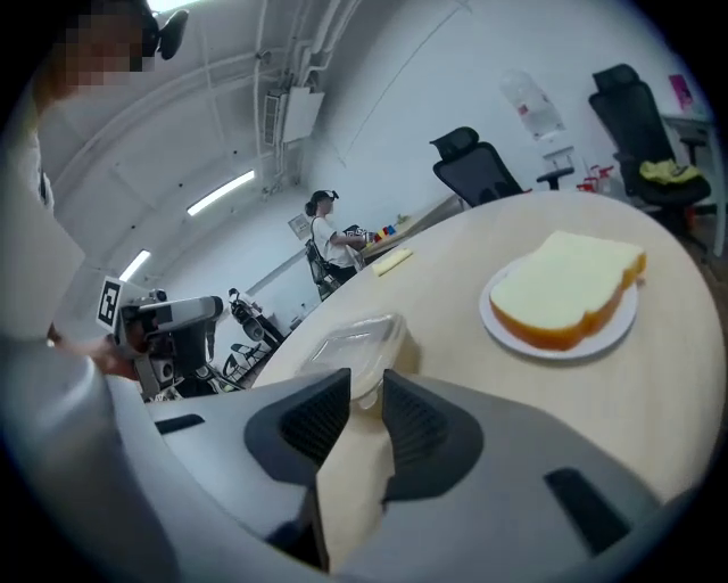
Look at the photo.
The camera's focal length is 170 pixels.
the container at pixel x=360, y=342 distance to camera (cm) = 20.6
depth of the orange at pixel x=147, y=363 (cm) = not in the image
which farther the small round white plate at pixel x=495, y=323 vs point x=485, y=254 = point x=485, y=254
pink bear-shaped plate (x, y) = not in view
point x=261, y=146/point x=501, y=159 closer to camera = point x=501, y=159
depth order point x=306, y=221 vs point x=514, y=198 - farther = point x=306, y=221
